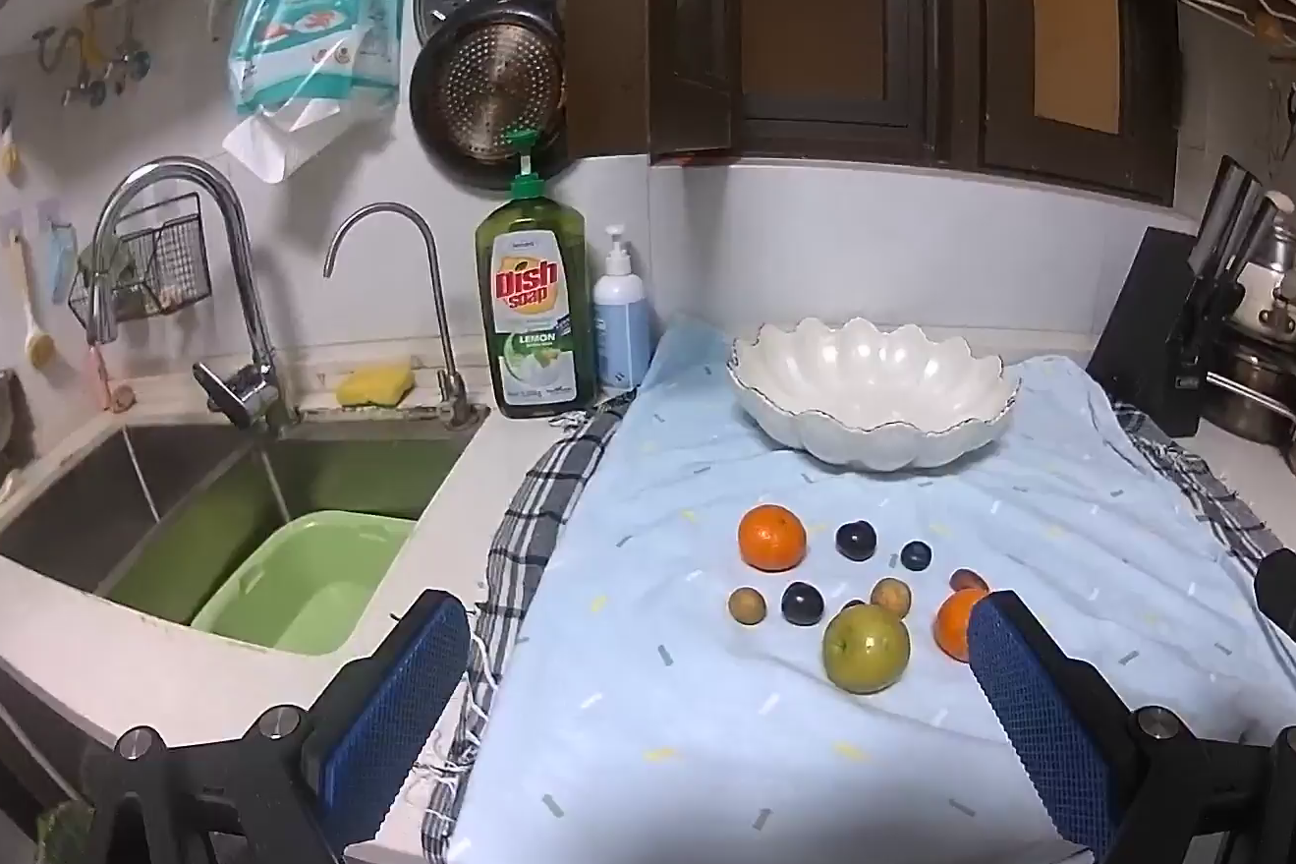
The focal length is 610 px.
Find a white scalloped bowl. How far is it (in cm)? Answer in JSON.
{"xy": [859, 395], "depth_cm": 64.3}
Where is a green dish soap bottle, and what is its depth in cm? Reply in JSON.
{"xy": [531, 253], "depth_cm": 54.0}
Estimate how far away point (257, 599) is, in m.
0.53
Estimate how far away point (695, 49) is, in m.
0.53
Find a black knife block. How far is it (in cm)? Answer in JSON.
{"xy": [1154, 346], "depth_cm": 55.3}
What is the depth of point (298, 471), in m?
0.63
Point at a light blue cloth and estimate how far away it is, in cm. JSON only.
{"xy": [678, 803], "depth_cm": 24.0}
